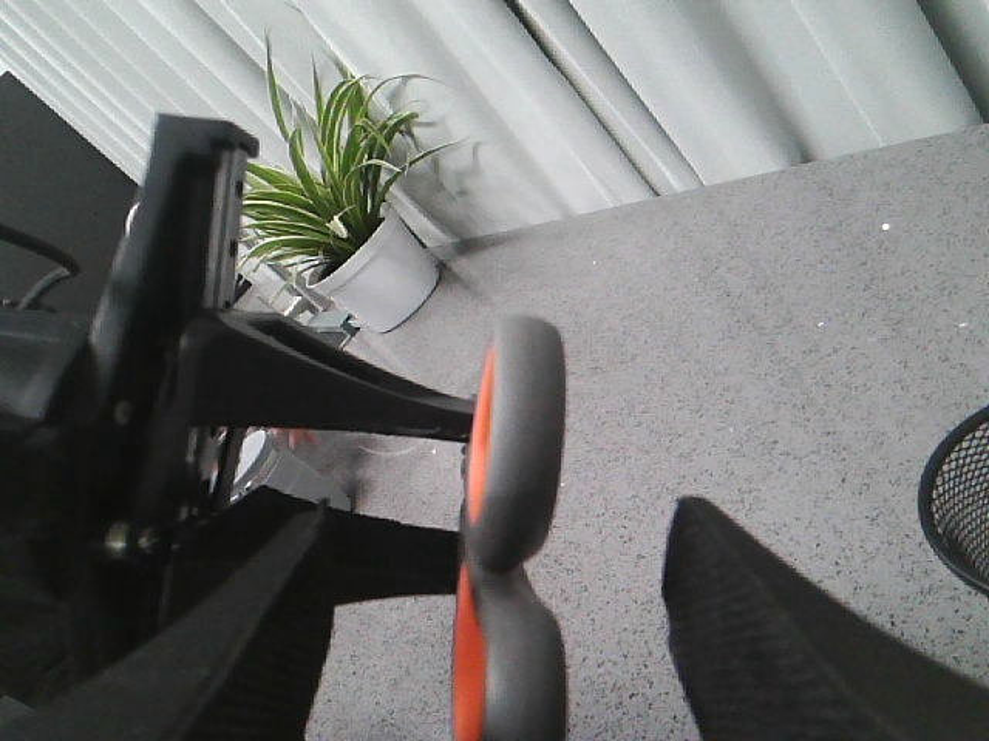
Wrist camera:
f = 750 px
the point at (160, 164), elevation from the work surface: 35.2 cm.
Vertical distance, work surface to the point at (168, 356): 32.1 cm.
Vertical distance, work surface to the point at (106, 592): 29.6 cm.
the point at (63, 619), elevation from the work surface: 29.8 cm.
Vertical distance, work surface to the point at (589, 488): 0.0 cm.
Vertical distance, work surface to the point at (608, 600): 0.0 cm.
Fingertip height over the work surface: 27.5 cm.
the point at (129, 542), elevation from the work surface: 30.0 cm.
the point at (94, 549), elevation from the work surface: 30.5 cm.
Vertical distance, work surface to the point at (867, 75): 6.6 cm.
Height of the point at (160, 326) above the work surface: 32.8 cm.
